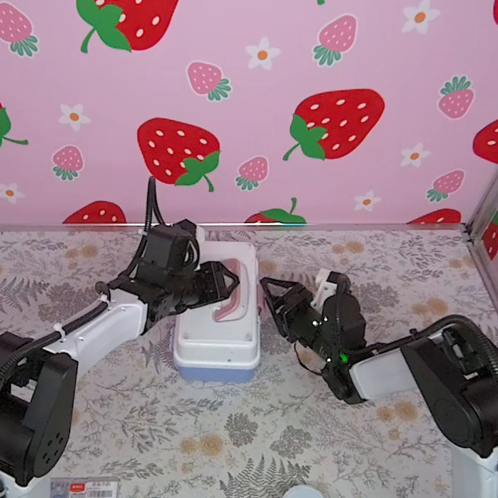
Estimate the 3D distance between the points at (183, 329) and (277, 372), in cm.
22.2
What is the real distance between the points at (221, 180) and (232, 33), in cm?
33.2
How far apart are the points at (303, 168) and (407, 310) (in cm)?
37.9
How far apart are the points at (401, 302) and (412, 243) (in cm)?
18.0
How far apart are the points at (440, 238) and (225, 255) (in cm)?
56.7
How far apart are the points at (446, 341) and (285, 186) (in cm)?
63.3
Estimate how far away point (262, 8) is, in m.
0.897
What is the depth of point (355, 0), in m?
0.882
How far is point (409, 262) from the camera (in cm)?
118.3
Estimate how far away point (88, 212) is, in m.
1.255
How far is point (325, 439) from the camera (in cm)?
91.8
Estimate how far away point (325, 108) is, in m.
1.043
